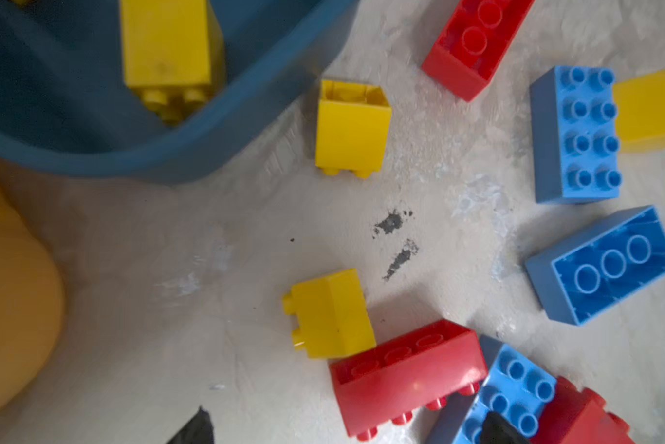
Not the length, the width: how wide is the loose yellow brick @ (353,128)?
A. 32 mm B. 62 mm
A.
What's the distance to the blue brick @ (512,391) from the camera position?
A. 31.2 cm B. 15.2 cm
B.
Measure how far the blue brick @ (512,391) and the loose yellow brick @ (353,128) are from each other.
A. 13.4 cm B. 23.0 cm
A.
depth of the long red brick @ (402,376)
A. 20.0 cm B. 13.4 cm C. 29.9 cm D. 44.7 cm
B.
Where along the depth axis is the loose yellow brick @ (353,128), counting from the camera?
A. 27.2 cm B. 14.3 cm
B.
